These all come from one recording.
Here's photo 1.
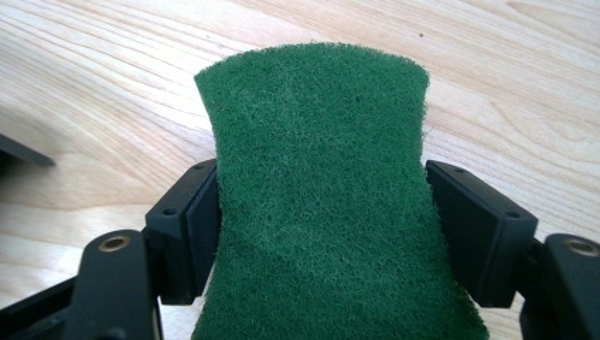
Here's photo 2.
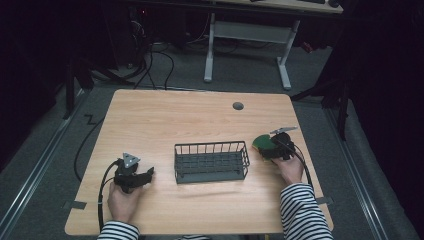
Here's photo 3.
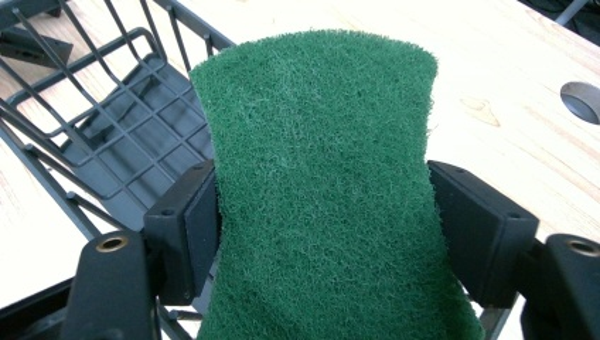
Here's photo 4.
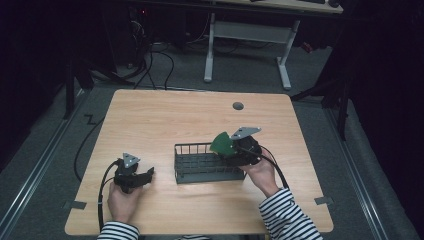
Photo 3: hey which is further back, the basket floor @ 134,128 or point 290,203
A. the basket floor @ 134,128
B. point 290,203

A

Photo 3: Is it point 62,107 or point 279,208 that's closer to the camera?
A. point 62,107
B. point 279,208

B

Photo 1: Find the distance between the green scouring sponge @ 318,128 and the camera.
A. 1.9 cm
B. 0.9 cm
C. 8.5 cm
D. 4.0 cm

C

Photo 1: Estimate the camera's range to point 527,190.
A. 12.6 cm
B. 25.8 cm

A

